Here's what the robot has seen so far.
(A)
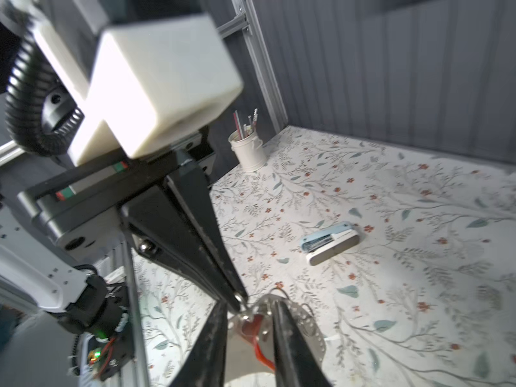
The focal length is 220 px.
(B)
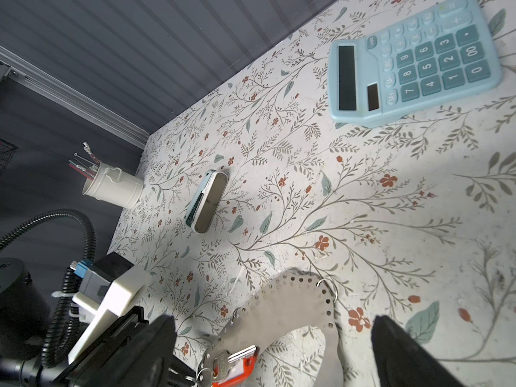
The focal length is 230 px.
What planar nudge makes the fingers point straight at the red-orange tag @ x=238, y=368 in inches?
1.4 to the left / 6.5 down
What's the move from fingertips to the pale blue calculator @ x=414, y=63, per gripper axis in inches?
5.8 to the right / 3.8 up / 8.0 forward
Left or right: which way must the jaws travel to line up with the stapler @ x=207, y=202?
left
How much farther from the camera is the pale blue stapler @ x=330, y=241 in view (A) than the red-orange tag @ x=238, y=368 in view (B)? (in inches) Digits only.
6.8
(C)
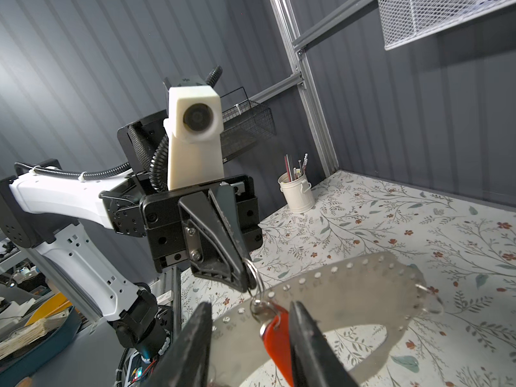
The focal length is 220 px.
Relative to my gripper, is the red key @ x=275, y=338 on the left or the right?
right
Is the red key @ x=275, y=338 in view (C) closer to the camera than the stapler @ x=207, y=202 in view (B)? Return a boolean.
true
